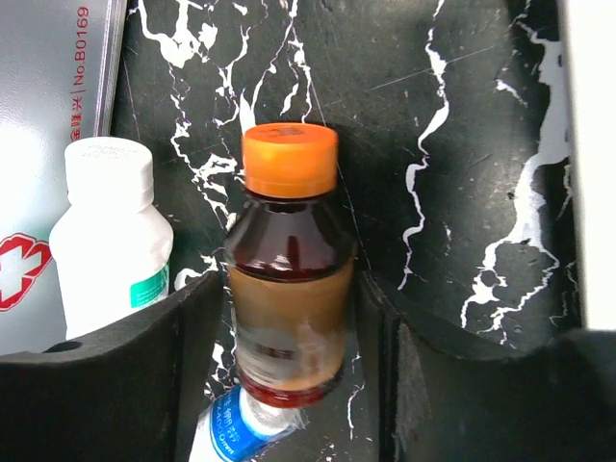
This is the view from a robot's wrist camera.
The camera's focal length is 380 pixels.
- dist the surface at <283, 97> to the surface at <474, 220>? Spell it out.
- Seventy-nine millimetres
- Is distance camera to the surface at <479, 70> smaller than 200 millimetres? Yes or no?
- Yes
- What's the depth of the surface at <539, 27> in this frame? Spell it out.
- One hundred two millimetres
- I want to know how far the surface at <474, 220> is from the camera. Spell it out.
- One hundred thirty-two millimetres
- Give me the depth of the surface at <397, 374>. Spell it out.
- Eighty-three millimetres
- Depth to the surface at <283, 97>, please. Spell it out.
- One hundred thirty-two millimetres
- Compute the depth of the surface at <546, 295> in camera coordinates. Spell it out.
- One hundred thirty-six millimetres
